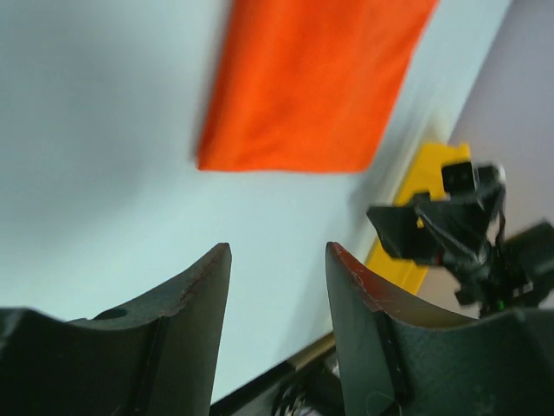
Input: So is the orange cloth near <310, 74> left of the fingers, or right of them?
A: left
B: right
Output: B
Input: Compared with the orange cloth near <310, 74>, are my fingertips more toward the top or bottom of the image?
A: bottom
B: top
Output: A
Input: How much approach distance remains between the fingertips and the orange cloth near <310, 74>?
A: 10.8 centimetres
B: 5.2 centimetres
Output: A
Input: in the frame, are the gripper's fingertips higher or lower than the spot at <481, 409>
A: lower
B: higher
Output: B
